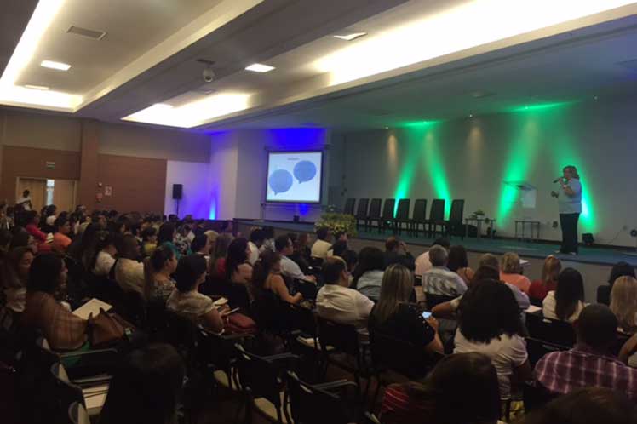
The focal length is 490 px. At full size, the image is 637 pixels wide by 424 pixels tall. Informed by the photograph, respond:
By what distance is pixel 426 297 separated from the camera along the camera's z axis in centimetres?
447

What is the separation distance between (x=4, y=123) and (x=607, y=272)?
46.5 ft

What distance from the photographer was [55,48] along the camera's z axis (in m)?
8.27

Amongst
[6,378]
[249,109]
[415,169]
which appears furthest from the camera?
[415,169]

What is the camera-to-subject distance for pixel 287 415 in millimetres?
2488

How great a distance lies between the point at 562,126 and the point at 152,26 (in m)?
8.64

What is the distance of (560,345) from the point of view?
11.0 ft

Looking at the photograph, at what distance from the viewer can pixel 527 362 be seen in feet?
8.82

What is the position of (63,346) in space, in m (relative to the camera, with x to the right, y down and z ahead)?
(-1.50, 0.79, 2.89)

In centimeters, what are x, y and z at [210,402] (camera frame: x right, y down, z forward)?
(-77, 135, 350)

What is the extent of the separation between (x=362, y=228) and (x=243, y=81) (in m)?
5.52

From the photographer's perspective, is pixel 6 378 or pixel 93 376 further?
pixel 6 378

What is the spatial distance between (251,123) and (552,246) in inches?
317

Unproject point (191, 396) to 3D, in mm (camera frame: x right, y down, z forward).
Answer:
(-831, 1204, 3213)

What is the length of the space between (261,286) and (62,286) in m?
1.56

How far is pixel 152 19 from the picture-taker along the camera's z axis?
6.70 metres

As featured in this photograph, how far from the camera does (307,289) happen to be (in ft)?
16.0

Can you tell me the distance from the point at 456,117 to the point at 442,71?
5358 mm

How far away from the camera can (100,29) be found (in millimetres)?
7199

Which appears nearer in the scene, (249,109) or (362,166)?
(249,109)

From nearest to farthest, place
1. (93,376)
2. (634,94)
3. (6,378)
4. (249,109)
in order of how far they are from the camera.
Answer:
(93,376) → (6,378) → (634,94) → (249,109)

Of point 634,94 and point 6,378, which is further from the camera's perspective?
point 634,94

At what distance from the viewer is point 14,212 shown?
10.4m
